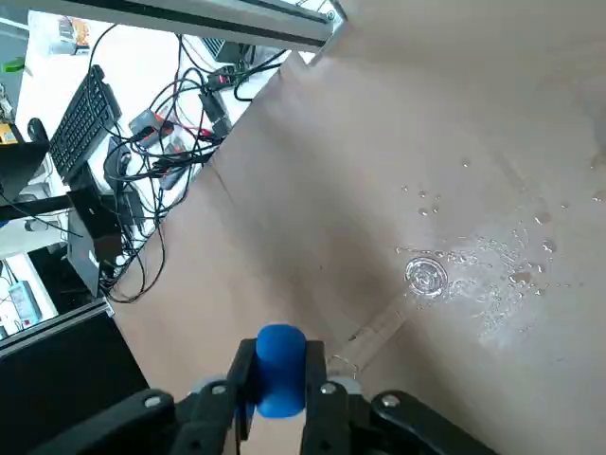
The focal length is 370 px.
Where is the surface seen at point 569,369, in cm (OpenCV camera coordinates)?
(32.2, 17.0, 44.1)

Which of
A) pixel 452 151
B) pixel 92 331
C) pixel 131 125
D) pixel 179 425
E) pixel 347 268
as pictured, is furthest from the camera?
pixel 92 331

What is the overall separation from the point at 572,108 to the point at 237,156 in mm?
502

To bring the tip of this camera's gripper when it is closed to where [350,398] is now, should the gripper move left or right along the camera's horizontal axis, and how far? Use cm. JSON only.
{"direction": "right", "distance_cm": 2.3}

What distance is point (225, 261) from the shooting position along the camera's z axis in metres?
0.786

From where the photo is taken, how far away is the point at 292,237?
65.2 centimetres

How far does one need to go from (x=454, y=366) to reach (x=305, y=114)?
0.436m

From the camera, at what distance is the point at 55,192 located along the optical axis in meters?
1.256

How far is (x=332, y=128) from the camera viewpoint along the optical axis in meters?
0.541

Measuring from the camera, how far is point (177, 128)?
757 mm

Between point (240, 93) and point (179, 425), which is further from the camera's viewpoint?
point (240, 93)

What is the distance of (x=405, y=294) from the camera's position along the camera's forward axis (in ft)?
1.797

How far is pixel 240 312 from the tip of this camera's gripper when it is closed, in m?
0.675

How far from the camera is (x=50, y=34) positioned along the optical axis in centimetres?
81.1

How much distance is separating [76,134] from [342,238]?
855mm

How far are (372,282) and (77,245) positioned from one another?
97.5 centimetres

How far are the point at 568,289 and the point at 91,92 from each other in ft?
3.402

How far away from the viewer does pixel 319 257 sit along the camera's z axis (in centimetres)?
62.7

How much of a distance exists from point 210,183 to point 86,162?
547 mm

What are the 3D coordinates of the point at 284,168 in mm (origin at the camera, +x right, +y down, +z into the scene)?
(-33, -103, 619)

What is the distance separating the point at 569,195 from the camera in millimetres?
393

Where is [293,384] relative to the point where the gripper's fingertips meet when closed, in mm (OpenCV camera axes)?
(5, 1, -25)

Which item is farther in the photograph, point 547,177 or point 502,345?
point 502,345

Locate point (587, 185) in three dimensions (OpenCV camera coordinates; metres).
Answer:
(0.297, -0.046, 0.381)

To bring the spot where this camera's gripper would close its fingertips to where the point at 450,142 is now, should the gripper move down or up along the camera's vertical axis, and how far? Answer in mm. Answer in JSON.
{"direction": "up", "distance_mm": 161}

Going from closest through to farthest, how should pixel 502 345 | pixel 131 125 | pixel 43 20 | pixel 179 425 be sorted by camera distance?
pixel 179 425
pixel 502 345
pixel 131 125
pixel 43 20

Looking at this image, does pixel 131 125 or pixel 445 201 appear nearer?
pixel 445 201
